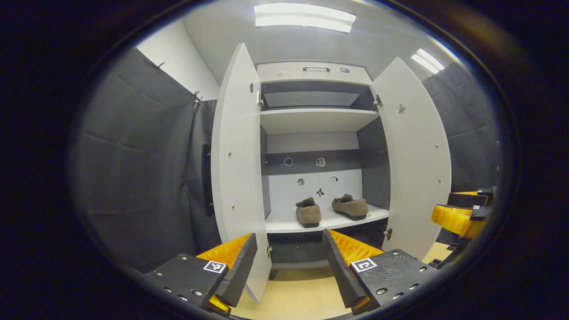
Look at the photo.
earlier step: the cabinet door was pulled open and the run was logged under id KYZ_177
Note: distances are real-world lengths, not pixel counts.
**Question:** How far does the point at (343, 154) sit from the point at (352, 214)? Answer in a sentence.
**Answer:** The point at (352, 214) and the point at (343, 154) sit about 39.0 cm from each other.

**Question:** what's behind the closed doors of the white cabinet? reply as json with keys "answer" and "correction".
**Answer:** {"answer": "a pair of brown shoes on a shelf", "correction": "the cabinet doors are open, not closed"}

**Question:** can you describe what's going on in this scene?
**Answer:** a fisheye view shows a tall white cabinet with its doors swung open and some footwear inside. dark sheets hang around the sides and lights glow on the ceiling. black and orange gripper parts reach in from the bottom of the view.

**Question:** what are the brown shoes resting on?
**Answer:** a white shelf inside the cabinet

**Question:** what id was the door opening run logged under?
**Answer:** the door opening run was logged under id KYZ_177.

